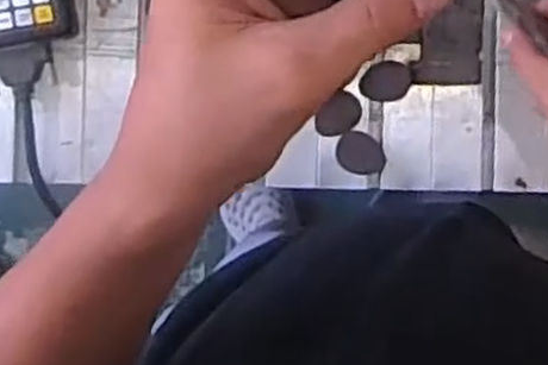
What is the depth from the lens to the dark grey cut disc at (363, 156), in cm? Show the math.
Edges: (335, 153), (385, 154)
True size parallel to the image plane ≈ 4.3 cm
Size in pixels = sqrt((385 - 335)^2 + (154 - 153)^2) = 50 px
Focal length ≈ 890 px
Depth = focal length * true size / size in pixels = 890 * 4.3 / 50 = 76.5 cm
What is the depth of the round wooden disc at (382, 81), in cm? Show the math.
Edges: (358, 82), (413, 82)
True size parallel to the image plane ≈ 4.8 cm
Size in pixels = 413 - 358 = 55 px
Depth = focal length * true size / size in pixels = 890 * 4.8 / 55 = 77.7 cm
